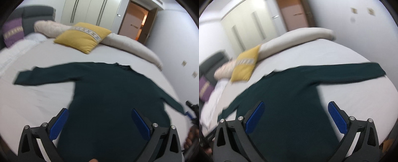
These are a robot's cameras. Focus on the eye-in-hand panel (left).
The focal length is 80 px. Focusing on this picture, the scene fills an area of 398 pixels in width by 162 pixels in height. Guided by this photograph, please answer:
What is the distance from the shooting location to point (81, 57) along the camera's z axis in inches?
17.60

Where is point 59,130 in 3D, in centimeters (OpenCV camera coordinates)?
(-5.1, 5.7, 7.7)

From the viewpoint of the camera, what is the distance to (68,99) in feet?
0.77

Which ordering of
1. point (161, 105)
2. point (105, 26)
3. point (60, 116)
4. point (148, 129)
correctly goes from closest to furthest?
point (148, 129) < point (60, 116) < point (161, 105) < point (105, 26)

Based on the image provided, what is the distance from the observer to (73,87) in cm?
27.2

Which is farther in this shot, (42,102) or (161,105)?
(161,105)

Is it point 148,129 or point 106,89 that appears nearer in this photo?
point 148,129

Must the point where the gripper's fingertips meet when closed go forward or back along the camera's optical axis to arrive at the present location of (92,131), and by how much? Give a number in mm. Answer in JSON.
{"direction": "forward", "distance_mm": 52}

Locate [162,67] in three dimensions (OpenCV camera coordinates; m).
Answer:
(0.925, -0.284, 0.818)

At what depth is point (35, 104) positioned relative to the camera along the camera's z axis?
180 millimetres

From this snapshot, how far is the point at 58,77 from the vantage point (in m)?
0.29

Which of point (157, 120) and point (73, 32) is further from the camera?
point (73, 32)

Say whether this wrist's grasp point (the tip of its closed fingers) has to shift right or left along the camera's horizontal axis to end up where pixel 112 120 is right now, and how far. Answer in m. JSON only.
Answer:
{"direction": "right", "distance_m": 0.042}

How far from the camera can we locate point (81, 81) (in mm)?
302

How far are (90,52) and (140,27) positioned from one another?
3.92 meters

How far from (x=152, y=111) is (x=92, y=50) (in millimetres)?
574

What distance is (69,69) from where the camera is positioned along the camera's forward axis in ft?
1.09

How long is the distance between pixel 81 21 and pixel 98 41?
180.7 centimetres

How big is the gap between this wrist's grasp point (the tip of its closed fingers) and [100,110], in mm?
111

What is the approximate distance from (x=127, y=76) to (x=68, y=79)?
304 millimetres

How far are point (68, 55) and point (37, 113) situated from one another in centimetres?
37.9

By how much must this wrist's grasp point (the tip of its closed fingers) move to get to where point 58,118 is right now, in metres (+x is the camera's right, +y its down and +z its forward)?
(-0.051, 0.006, -0.049)

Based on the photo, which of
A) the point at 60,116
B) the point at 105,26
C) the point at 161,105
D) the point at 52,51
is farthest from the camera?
the point at 105,26

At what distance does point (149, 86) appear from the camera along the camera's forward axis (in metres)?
0.39

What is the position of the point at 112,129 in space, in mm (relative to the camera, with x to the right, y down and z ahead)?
(40, 126, 198)

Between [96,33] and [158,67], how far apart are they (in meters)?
0.91

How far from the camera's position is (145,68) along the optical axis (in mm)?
567
